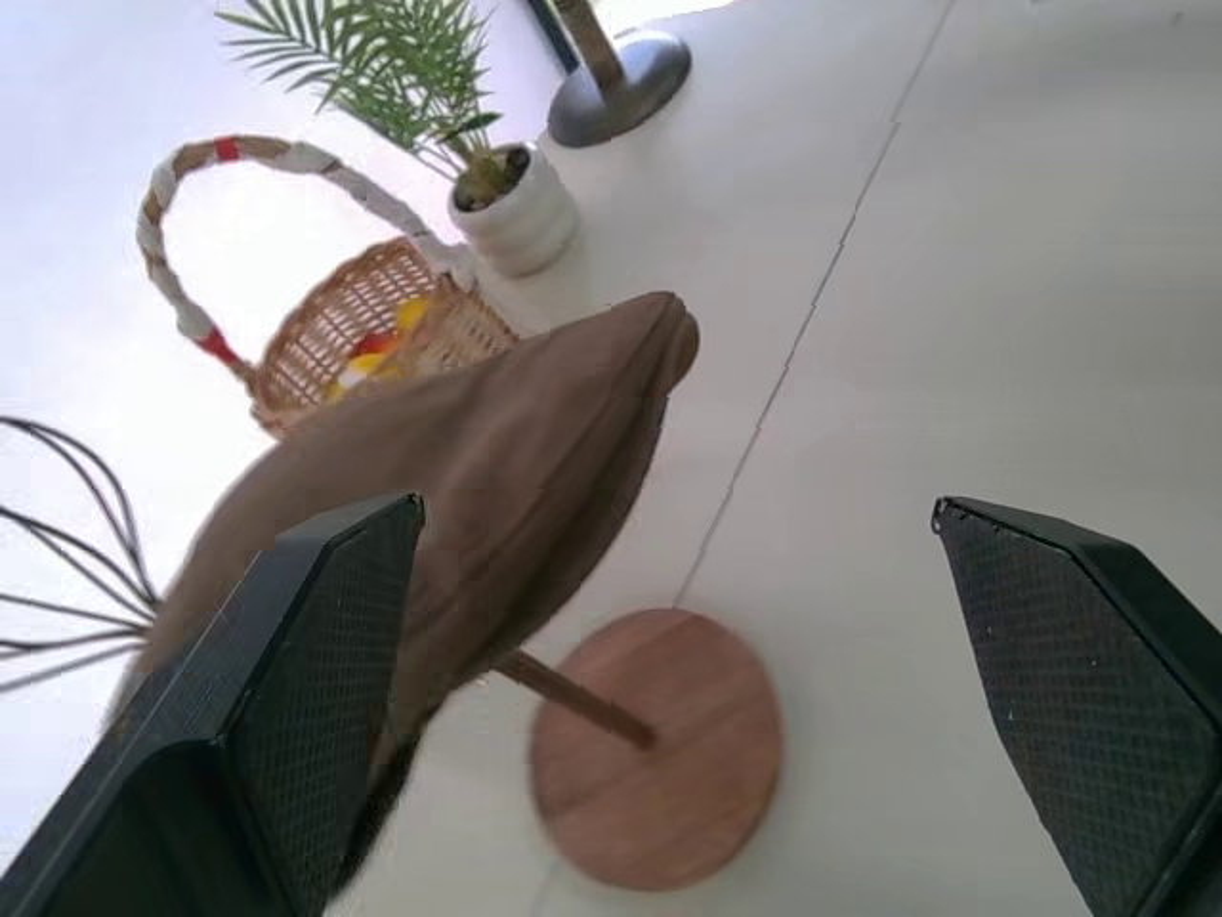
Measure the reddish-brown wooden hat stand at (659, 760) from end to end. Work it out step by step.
Actual size ≈ 13.6 cm
Endpoints: (614, 624), (699, 880)
Size in the image = √((699 - 614)² + (880 - 624)²) = 270 px
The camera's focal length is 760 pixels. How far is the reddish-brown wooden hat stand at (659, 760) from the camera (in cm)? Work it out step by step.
Depth = focal length × actual size / size in the image = 760 × 13.6 / 270 = 38.3 cm
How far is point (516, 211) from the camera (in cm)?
61.3
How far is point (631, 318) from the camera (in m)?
0.159
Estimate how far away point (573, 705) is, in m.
0.322
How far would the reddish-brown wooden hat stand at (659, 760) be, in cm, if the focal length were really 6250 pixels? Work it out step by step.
Depth = focal length × actual size / size in the image = 6250 × 13.6 / 270 = 314.8 cm
